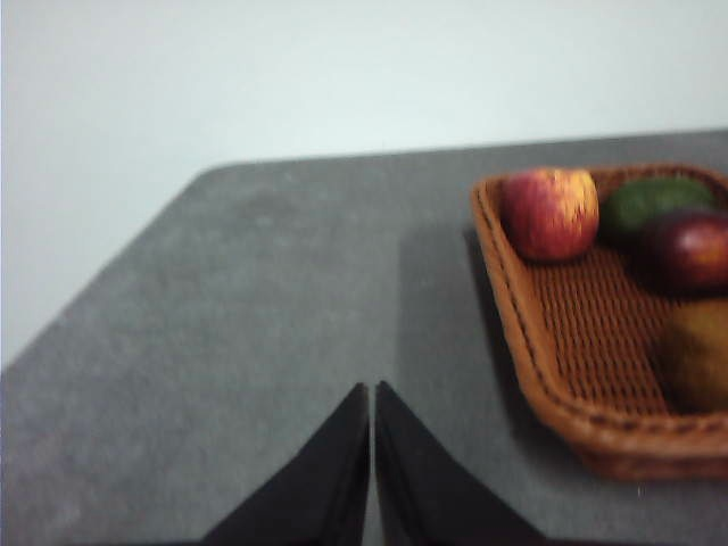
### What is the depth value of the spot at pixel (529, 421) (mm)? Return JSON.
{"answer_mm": 283}

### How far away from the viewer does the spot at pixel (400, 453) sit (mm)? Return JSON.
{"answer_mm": 88}

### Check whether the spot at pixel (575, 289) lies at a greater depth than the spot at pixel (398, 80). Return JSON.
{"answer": false}

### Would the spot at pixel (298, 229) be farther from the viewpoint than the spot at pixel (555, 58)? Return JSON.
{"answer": false}

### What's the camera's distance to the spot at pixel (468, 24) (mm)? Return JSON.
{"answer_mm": 634}

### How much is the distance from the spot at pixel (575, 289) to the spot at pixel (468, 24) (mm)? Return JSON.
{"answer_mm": 412}

